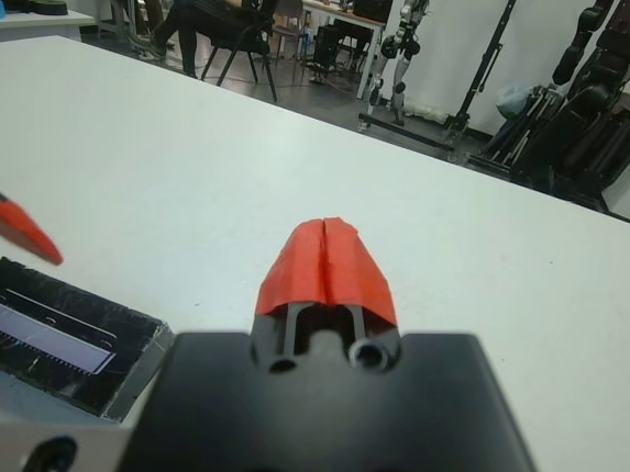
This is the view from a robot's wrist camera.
Input: How far back from the lens is the spot at pixel (322,76)? Round it.
Output: About 3.9 m
Input: How much distance separates the camera from the seated person at (207,11)? Round it.
Output: About 2.5 m
Input: How far away does the spot at pixel (66,242) sit from the point where this was shot? Round it.
Output: About 0.3 m
Input: Which one is less deep in the scene, the spot at pixel (126,170) or the spot at pixel (413,47)?
Output: The spot at pixel (126,170)
Input: What's farther from the viewpoint: the spot at pixel (250,26) or the spot at pixel (22,197)?
Output: The spot at pixel (250,26)
Input: Quick check: how far is the seated person at (207,11) from the spot at pixel (66,242)? Round it.
Output: About 2.8 m
Input: camera to the spot at pixel (84,92) distance pls
Round it.
Output: About 0.5 m
